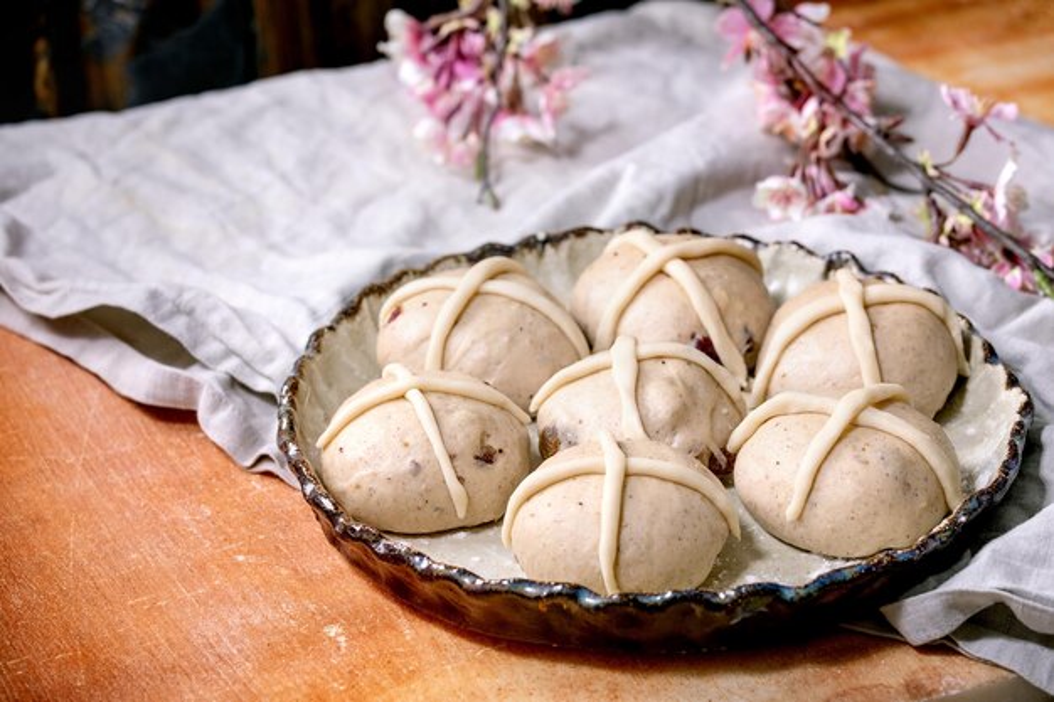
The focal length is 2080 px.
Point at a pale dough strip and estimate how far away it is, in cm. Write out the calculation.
Location: (617, 497)
Opposite edges: (509, 499), (724, 490)
Span in the image = √((724 - 509)² + (499 - 490)²) = 215 px
True span ≈ 7.1 cm
Depth = focal length · true span / span in the image = 2080 · 7.1 / 215 = 68.7 cm
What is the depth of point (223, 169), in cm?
100.6
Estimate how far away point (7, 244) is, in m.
0.91
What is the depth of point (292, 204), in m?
0.98
